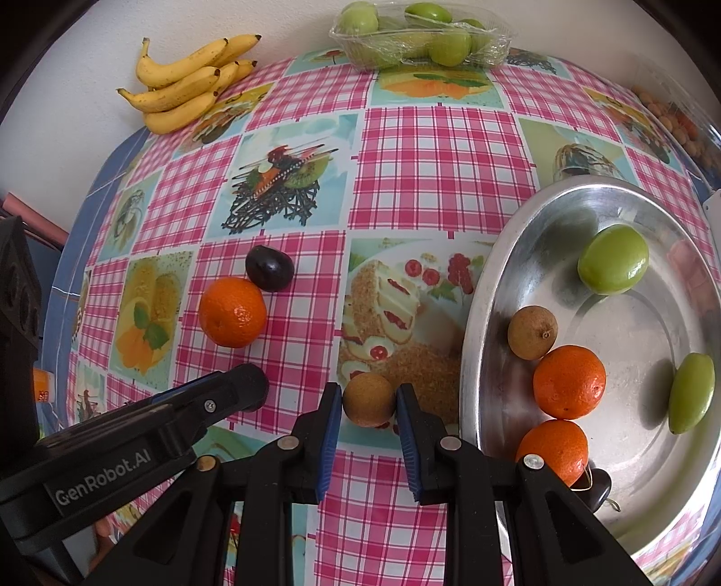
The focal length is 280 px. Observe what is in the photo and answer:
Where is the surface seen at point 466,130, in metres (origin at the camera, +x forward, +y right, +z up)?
(0.163, 0.075, 0.140)

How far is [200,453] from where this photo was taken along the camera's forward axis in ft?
0.49

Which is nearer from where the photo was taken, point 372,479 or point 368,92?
point 372,479

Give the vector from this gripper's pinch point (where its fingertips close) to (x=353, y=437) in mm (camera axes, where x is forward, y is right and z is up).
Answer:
(5, -8, -26)

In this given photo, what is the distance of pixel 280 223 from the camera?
0.17 metres

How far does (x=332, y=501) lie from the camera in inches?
5.02

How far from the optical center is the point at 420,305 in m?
0.14

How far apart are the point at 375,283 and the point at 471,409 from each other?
8.4cm

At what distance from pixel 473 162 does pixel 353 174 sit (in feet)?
0.27

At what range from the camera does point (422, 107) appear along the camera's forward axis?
6.89 inches

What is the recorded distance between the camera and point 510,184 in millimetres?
148

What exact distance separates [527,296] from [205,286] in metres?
0.21

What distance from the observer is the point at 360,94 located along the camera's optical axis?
7.54 inches

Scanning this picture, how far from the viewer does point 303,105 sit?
8.00 inches

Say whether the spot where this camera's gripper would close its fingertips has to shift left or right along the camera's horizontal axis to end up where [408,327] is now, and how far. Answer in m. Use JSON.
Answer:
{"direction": "right", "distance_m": 0.021}

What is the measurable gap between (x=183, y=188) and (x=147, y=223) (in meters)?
0.06

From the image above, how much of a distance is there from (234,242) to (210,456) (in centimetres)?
15.6

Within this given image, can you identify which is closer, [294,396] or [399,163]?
[294,396]

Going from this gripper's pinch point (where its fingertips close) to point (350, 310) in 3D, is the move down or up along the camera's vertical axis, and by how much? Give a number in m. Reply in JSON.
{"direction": "up", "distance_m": 0.040}

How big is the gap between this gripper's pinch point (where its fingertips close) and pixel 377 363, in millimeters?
19

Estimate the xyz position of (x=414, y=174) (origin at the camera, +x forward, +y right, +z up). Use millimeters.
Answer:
(162, 32, 93)

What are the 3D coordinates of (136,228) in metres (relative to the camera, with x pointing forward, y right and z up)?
(0.224, -0.262, 0.102)

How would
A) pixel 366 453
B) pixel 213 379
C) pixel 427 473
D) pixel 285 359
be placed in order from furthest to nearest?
1. pixel 285 359
2. pixel 366 453
3. pixel 213 379
4. pixel 427 473

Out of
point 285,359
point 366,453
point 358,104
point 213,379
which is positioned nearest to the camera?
point 213,379

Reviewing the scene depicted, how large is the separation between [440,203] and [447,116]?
0.303 ft

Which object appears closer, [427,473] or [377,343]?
[427,473]

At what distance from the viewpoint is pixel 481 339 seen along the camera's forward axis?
102 mm
